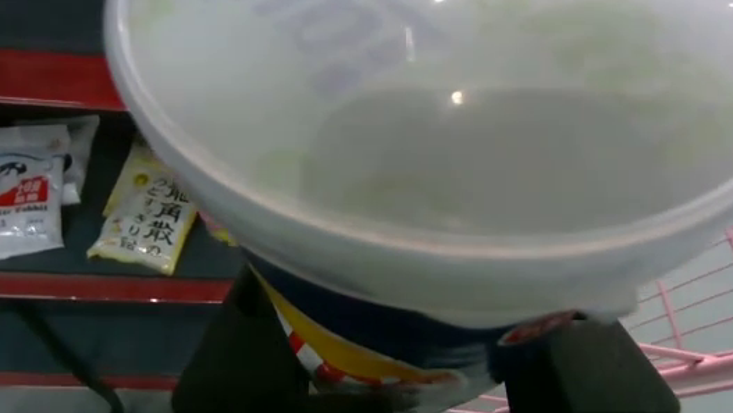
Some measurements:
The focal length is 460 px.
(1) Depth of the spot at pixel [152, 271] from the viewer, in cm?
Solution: 66.9 cm.
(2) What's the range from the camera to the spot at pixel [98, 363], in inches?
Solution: 37.9 in.
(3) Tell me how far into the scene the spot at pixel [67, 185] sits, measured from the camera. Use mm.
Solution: 698 mm.
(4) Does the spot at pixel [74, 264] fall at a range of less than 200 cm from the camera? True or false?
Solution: True.
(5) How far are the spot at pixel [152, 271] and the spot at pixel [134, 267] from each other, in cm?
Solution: 2.8 cm.
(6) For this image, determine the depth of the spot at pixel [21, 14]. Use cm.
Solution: 34.1 cm.
